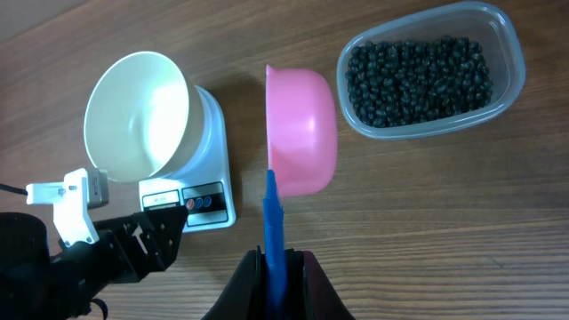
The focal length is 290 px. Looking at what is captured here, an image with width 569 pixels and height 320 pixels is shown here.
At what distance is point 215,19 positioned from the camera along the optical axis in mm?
459

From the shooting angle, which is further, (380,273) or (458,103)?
(380,273)

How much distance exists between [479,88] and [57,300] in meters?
0.444

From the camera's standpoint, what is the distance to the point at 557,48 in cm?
30.3

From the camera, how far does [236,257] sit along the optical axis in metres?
0.395

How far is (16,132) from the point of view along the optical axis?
23.42 inches

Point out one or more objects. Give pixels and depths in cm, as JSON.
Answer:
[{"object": "black beans", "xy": [418, 72], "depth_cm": 30.3}, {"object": "desk", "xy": [427, 231], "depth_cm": 32.1}]

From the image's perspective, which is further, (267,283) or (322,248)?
(322,248)

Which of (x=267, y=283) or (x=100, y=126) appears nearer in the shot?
(x=267, y=283)

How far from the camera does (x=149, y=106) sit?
1.368 feet

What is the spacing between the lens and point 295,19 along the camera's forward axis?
1.348 feet

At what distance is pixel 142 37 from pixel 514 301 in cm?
63.9

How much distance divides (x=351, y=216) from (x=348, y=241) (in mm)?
30

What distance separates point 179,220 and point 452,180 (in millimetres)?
319

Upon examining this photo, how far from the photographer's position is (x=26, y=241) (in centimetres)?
20.3

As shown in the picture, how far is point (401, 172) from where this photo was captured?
338 mm

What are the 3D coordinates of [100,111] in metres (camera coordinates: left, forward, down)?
(0.246, 0.389, -0.065)

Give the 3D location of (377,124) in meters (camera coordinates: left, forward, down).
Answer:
(-0.096, 0.287, -0.035)
